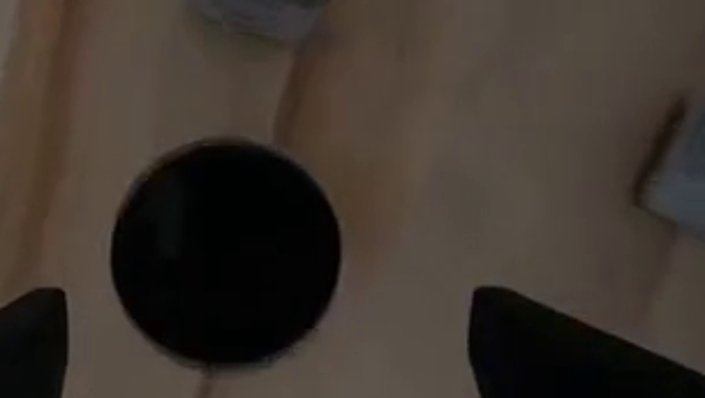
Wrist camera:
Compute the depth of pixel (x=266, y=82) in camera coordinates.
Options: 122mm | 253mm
253mm
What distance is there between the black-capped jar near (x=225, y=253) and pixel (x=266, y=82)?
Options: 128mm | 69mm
128mm
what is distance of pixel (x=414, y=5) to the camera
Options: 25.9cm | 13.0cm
25.9cm
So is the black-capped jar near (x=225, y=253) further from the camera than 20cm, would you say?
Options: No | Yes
No
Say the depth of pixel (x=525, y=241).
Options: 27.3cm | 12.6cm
27.3cm
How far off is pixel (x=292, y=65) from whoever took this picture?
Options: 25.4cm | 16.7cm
25.4cm
